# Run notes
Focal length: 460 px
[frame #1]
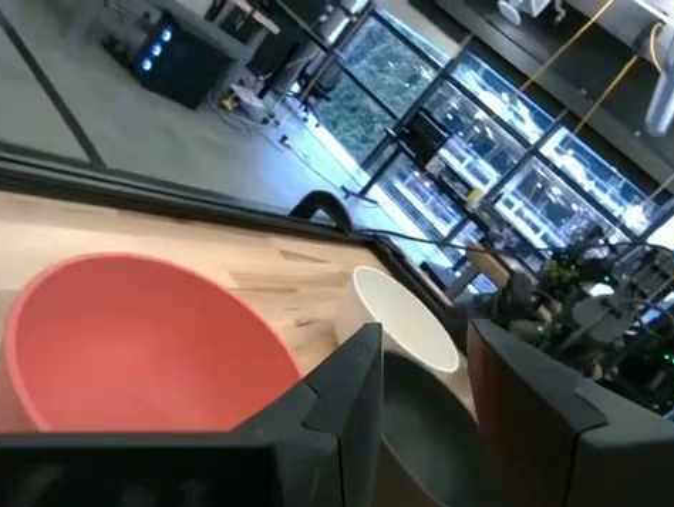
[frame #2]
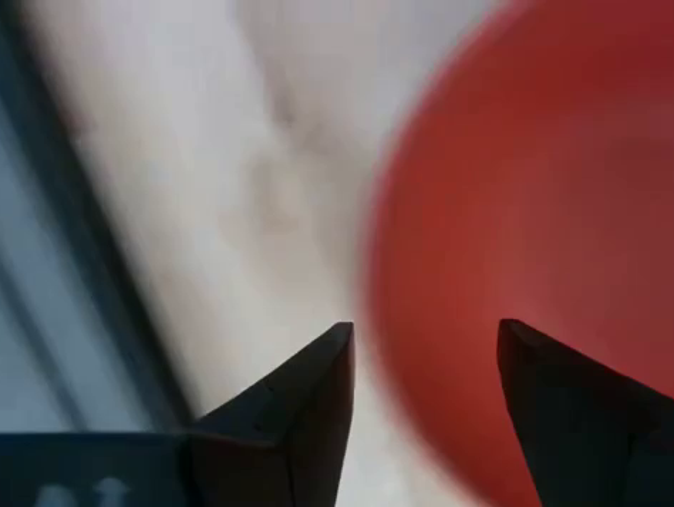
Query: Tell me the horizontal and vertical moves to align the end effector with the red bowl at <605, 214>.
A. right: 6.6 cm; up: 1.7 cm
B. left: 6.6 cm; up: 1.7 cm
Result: A. right: 6.6 cm; up: 1.7 cm
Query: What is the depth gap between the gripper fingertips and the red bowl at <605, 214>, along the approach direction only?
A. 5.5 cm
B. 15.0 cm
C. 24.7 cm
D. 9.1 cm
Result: A. 5.5 cm
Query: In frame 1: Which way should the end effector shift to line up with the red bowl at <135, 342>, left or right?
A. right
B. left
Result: B. left
